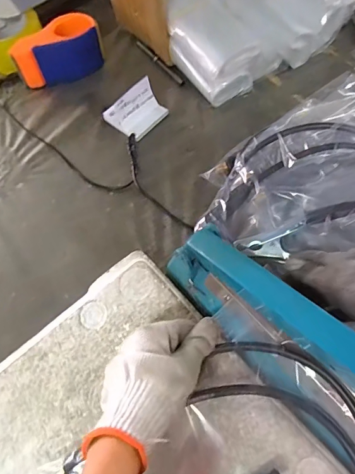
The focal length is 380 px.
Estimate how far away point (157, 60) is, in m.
0.66
